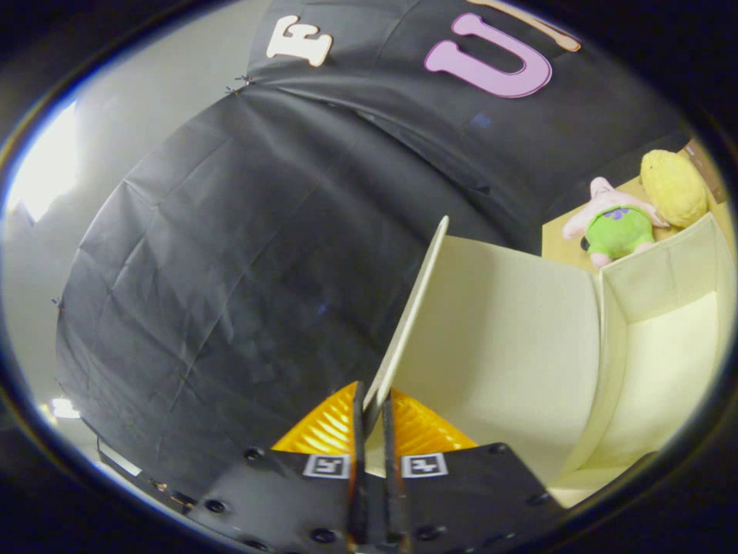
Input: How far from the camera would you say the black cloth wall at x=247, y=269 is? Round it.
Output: It's roughly 55 cm from the lens.
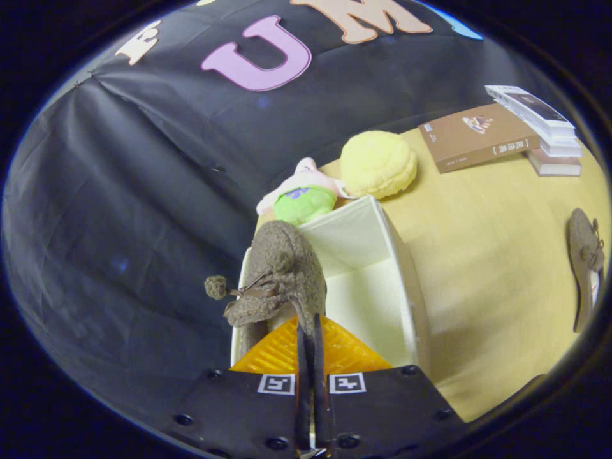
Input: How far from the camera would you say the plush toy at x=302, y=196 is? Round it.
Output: It's roughly 40 cm from the lens.
